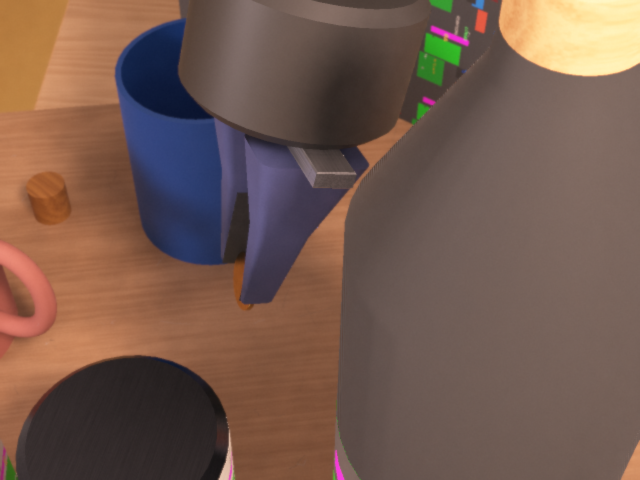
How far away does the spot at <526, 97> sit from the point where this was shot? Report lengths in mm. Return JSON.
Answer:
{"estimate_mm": 194}
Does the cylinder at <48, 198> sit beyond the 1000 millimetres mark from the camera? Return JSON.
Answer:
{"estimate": false}
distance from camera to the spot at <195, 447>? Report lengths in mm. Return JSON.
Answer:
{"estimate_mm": 342}
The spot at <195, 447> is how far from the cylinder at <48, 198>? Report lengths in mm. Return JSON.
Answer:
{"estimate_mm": 247}
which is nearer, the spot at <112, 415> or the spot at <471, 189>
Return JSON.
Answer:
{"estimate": "spot at <471, 189>"}
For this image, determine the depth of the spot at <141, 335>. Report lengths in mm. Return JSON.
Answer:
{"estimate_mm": 509}
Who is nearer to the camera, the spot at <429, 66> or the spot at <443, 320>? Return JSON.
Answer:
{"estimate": "spot at <443, 320>"}
